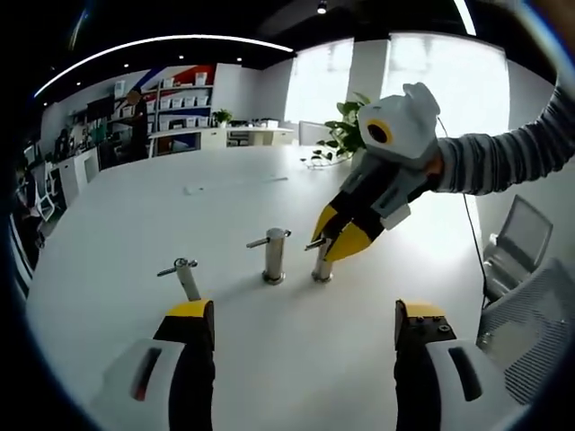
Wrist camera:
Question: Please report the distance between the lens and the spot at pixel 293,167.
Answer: 70.3 cm.

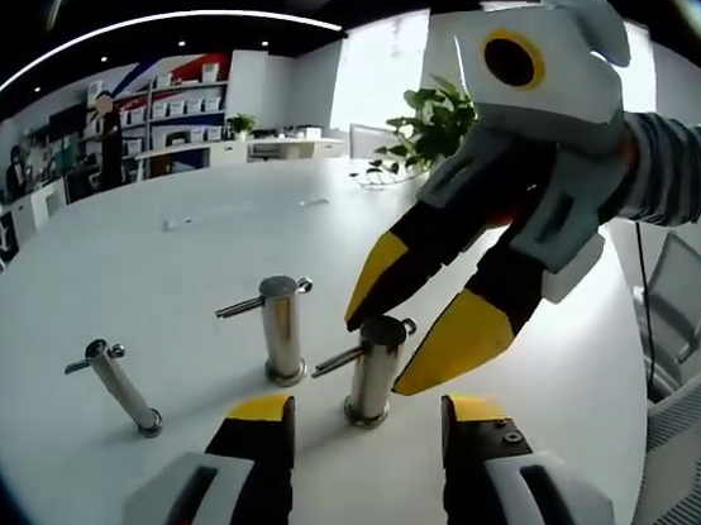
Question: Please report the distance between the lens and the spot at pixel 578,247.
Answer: 6.9 cm.

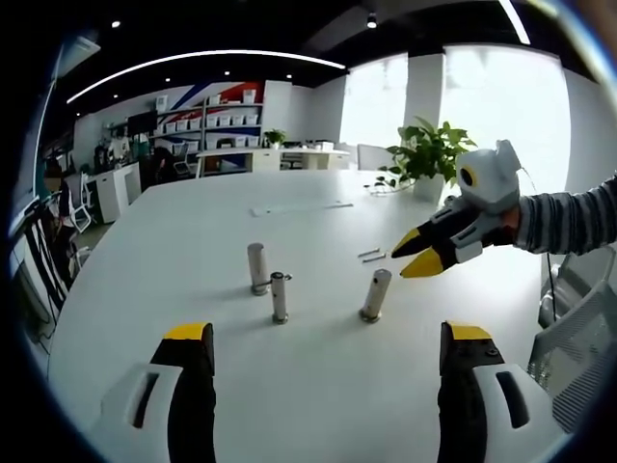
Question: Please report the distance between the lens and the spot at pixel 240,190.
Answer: 66.9 cm.

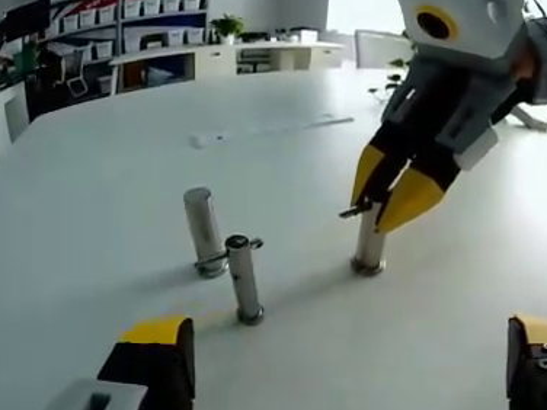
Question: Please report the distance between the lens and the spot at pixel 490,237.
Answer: 24.4 cm.

